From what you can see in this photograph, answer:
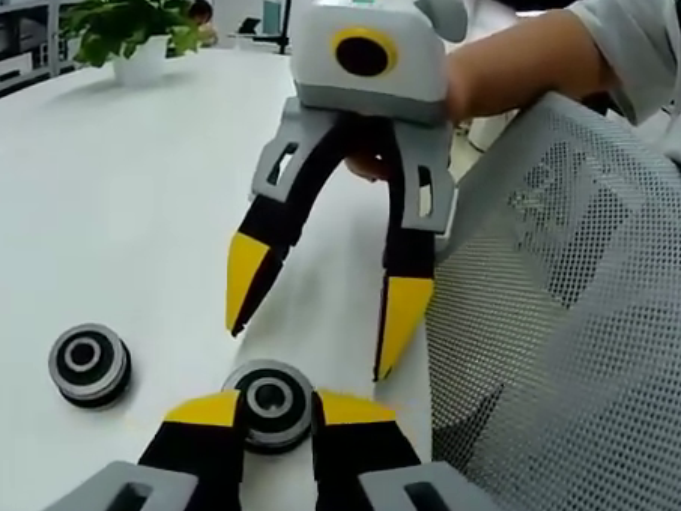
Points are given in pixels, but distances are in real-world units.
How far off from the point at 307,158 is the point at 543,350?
0.18 meters

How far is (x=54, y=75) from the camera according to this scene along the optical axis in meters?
1.31

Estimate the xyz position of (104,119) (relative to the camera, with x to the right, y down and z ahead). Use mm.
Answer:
(-365, -219, 367)

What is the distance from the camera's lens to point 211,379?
5.42 inches

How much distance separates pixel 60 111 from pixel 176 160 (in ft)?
1.28

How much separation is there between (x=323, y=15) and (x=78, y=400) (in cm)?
19.6

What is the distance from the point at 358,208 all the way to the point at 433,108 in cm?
16.6

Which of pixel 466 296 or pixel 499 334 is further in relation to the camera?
pixel 466 296

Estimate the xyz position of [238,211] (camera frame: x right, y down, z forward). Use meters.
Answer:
(-0.084, -0.037, 0.251)

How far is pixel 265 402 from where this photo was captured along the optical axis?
121 millimetres

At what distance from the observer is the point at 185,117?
0.41m

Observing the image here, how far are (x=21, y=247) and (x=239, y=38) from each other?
1986mm

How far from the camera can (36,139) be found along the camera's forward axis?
0.28 metres

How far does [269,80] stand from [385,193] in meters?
0.62

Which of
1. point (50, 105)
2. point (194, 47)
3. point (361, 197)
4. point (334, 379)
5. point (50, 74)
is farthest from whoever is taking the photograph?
point (50, 74)

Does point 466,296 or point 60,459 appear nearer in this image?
point 60,459

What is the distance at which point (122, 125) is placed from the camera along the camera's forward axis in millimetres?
353

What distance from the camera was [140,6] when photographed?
428 millimetres

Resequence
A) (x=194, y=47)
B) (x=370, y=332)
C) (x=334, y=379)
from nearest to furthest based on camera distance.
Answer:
1. (x=334, y=379)
2. (x=370, y=332)
3. (x=194, y=47)

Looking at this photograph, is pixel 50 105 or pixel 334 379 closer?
pixel 334 379

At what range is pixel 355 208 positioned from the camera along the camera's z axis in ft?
0.98

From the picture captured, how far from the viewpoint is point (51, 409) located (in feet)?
0.30

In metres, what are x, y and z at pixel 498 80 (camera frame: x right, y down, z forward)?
(0.136, -0.139, 0.210)
